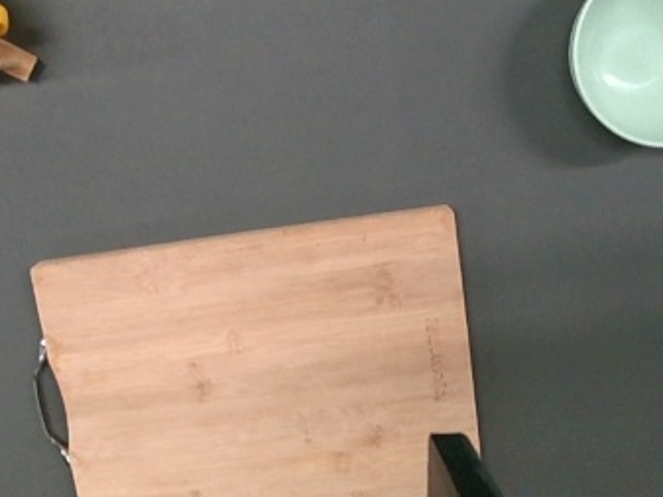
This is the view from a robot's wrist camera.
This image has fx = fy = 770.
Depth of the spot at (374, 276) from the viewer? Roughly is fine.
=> 59 cm
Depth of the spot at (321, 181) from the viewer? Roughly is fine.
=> 59 cm
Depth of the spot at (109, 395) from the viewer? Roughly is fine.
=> 61 cm
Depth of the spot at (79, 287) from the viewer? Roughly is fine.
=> 59 cm
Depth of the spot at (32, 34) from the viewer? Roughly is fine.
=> 55 cm
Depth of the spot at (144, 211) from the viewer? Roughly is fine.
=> 59 cm
